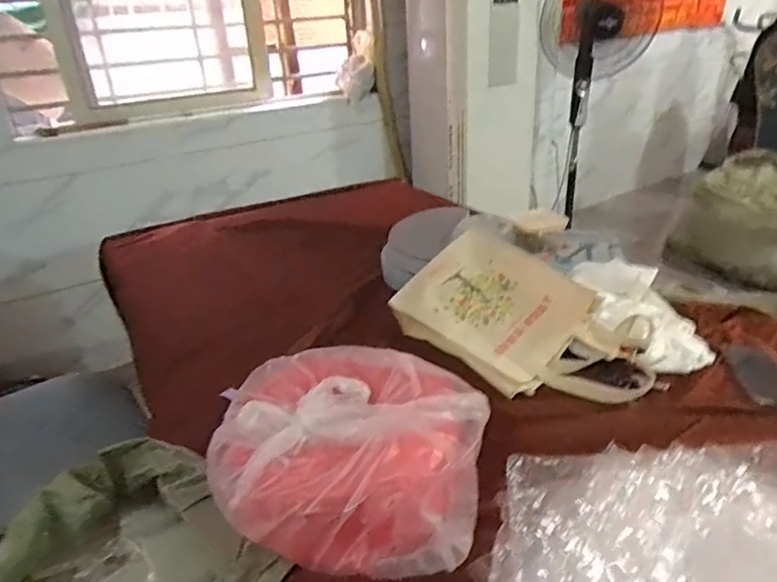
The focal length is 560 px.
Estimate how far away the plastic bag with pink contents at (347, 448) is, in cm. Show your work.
Endpoints: (205, 457), (478, 457)
Real span: about 34.1 cm
Span in pixels = 478 - 205 = 273 px
Depth = focal length * real span / span in pixels = 560 * 34.1 / 273 = 69.9 cm
